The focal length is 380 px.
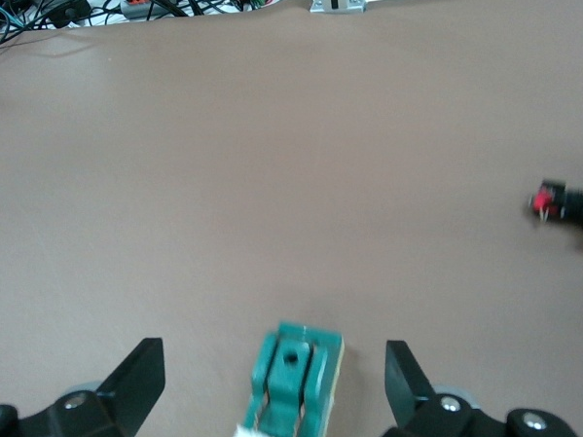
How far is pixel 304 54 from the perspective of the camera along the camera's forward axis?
506 mm

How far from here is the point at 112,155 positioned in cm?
45.0

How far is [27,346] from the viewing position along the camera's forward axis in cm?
31.2

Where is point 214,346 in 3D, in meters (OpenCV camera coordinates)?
(-0.057, 0.096, 0.281)

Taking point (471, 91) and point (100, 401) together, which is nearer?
point (100, 401)

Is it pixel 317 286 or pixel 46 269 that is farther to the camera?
pixel 46 269

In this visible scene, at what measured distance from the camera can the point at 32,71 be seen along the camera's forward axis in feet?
2.075

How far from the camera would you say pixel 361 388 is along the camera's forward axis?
24.4 centimetres

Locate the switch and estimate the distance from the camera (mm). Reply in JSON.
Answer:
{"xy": [293, 380], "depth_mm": 210}

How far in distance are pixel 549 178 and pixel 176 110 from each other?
41.5cm

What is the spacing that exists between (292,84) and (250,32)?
16.9 centimetres

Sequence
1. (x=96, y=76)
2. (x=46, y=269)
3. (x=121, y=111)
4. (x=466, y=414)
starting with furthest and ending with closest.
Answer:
(x=96, y=76)
(x=121, y=111)
(x=46, y=269)
(x=466, y=414)

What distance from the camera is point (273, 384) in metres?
0.211

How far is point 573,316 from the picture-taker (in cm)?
24.6

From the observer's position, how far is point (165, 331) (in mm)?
297

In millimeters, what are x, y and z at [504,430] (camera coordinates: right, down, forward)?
(56, 56, 98)

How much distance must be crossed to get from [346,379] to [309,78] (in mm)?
357

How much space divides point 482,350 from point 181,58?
53.9cm
